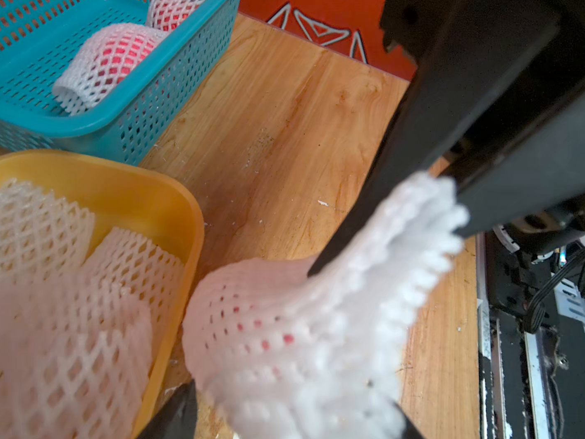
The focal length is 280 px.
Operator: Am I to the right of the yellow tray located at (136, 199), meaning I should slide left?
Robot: Yes.
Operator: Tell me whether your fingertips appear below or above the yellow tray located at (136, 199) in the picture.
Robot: Below.
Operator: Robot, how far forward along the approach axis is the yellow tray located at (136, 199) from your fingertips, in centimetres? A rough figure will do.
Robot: Approximately 15 centimetres.
